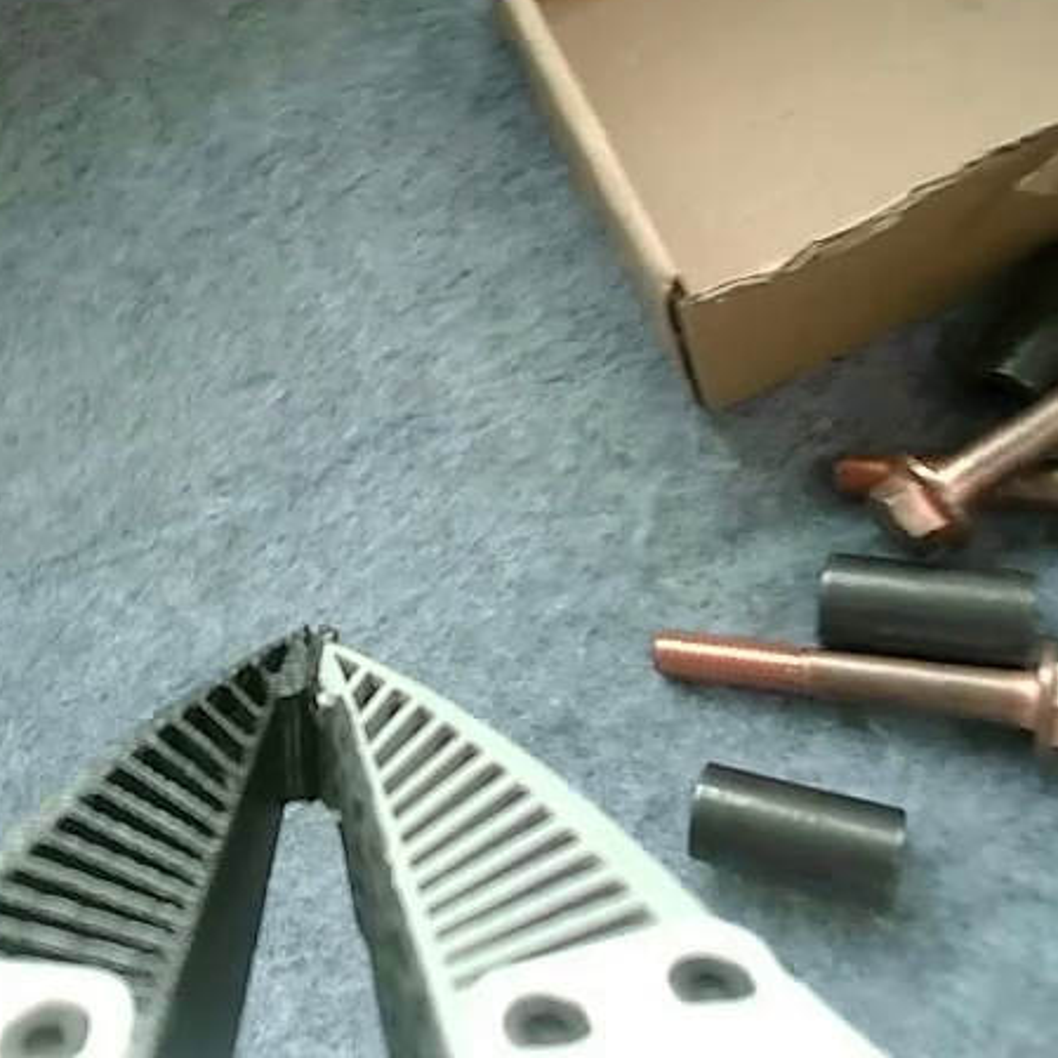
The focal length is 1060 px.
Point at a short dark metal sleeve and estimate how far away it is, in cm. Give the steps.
Location: (774, 828)
Endpoints: (785, 880), (807, 788)
Span in the image = sqrt((807 - 785)**2 + (880 - 788)**2) = 95 px
Physical span ~ 1.6 cm
Depth = focal length * physical span / span in the image = 1060 * 1.6 / 95 = 17.9 cm
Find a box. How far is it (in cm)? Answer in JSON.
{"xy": [821, 126], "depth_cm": 24.6}
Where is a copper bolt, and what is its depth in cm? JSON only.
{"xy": [1056, 698], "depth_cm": 17.5}
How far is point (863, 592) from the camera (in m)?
0.194
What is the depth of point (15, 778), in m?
0.277
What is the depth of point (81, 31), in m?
0.387
